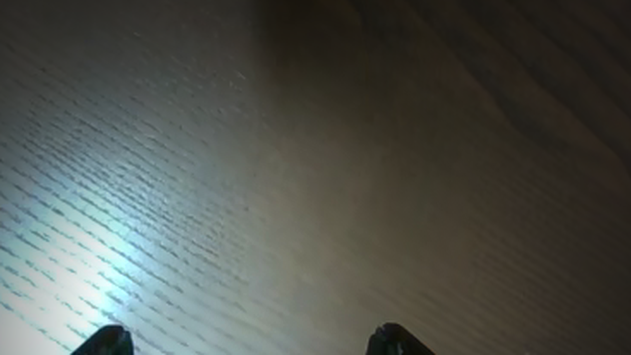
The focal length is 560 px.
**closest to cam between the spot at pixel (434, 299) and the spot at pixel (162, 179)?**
The spot at pixel (162, 179).

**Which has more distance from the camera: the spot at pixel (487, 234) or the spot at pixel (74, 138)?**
The spot at pixel (487, 234).

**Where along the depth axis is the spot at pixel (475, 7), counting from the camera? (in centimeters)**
23.2 cm.

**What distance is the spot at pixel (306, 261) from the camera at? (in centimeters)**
24.1 cm.

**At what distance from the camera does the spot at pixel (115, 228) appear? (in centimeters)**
22.3 cm.

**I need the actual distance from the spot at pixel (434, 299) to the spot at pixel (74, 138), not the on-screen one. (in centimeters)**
16.9 cm.

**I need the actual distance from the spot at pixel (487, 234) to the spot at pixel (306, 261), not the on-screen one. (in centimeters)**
8.1 cm.

